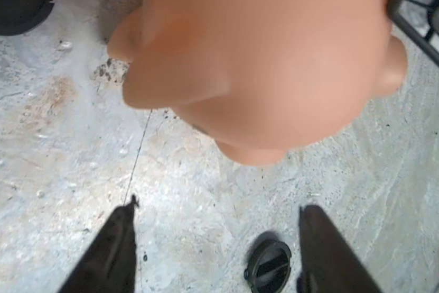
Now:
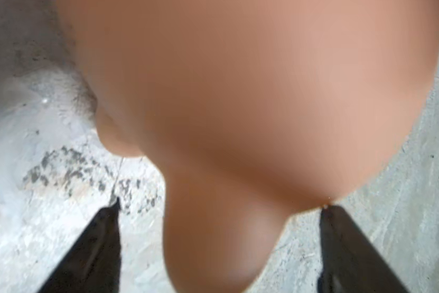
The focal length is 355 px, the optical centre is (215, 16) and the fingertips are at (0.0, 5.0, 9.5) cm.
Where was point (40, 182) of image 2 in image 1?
[105, 77]
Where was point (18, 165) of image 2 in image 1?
[91, 61]
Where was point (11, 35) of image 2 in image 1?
out of view
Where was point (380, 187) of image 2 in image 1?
[382, 149]
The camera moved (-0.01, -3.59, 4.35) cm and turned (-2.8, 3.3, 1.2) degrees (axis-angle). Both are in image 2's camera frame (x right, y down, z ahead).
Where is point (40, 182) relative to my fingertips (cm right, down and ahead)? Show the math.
Same point in image 1: (105, 77)
Lens distortion: small
Without the rotation = (105, 77) rotated by (2.8, -3.3, -1.2) degrees = (84, 63)
Shift in y = 63 - 182 = -119 px
Pixels from centre = 63 - 16 = 47 px
Depth = (focal length · move down - pixels from centre · move ahead) / shift = (355 · (-3.59) - 47 · 4.35) / (-119) = (-1274.45 - 204.45) / (-119) = -1478.9 / (-119) = 12.4 cm
Right of the camera ≈ -6.1 cm
Down from the camera ≈ 5.4 cm
From the fingertips = (right, down, depth) - fingertips = (-6.1, 5.4, 12.4) - (0.0, 5.0, 9.5) = (-6.1, 0.4, 2.9) cm
Would the fingertips close on that exact spot? no
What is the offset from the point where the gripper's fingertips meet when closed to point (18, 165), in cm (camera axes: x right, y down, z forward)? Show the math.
Same point in image 1: (91, 61)
Lens distortion: small
Without the rotation = (91, 61) rotated by (2.8, -3.3, -1.2) degrees = (69, 47)
Shift in y = 47 - 165 = -118 px
Pixels from centre = 47 - 16 = 31 px
Depth = (focal length · move down - pixels from centre · move ahead) / shift = (355 · (-3.59) - 31 · 4.35) / (-118) = (-1274.45 - 134.85) / (-118) = -1409.3 / (-118) = 11.9 cm
Right of the camera ≈ -6.6 cm
Down from the camera ≈ 4.7 cm
From the fingertips = (right, down, depth) - fingertips = (-6.6, 4.7, 11.9) - (0.0, 5.0, 9.5) = (-6.6, -0.3, 2.4) cm
Would the fingertips close on that exact spot? no
